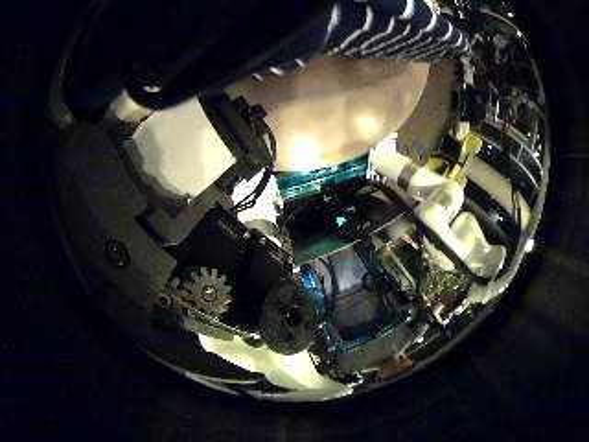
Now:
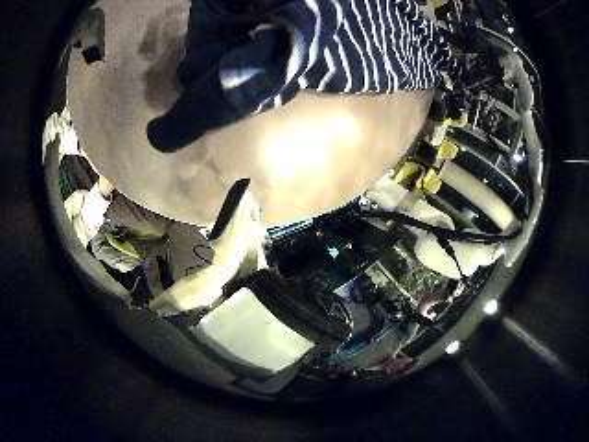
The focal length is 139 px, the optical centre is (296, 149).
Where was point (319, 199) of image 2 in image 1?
[317, 149]
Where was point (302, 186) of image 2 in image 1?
[300, 132]
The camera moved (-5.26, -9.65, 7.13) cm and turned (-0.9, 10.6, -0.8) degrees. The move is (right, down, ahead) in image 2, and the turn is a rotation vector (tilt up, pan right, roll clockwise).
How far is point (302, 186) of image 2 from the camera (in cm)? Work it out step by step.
Same point in image 1: (300, 132)
Lens distortion: small
With the camera's turn undone = (300, 132) rotated by (0.9, -10.6, 0.8) degrees = (274, 129)
Shift in y = 129 - 186 = -57 px
Pixels from centre = 129 - 149 = -20 px
Depth = (focal length * move down - pixels from centre * move ahead) / shift = (139 * (-9.65) - (-20) * 7.13) / (-57) = (-1341.35 - (-142.6)) / (-57) = -1198.75 / (-57) = 21.0 cm
